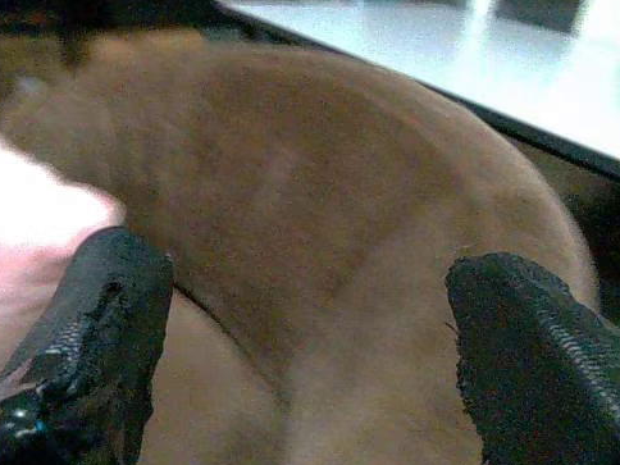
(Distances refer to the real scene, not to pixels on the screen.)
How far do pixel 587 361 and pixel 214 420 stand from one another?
56.5 centimetres

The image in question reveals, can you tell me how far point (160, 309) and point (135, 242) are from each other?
1.3 centimetres

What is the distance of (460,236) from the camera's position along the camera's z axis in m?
0.430

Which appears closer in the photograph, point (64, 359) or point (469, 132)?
point (64, 359)

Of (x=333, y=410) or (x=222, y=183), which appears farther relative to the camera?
(x=222, y=183)

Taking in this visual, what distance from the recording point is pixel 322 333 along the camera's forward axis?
0.525 metres

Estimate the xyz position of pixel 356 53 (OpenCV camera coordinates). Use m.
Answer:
(0.066, -0.260, 0.750)

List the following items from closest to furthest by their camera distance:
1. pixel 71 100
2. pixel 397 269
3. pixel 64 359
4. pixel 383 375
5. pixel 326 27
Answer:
pixel 64 359 → pixel 383 375 → pixel 397 269 → pixel 71 100 → pixel 326 27

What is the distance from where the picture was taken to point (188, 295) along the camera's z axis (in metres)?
0.752

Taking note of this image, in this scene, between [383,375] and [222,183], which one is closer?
[383,375]

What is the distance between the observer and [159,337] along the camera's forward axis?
0.289ft

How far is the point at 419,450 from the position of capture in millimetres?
309

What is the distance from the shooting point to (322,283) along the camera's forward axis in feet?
1.790

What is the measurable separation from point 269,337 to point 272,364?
34 millimetres

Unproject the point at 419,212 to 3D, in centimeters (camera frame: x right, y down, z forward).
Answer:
(9.8, -1.8, 47.6)

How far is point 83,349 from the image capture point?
0.061 metres

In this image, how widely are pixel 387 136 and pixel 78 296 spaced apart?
50.9cm

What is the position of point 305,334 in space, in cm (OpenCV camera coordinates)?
(-0.6, 11.1, 55.8)

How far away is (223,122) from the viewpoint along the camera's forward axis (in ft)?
2.262

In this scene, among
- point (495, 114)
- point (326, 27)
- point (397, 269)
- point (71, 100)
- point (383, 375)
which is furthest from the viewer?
point (326, 27)

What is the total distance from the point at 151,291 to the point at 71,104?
0.750 metres

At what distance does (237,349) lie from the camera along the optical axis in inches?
26.80

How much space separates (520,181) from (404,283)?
0.147 m
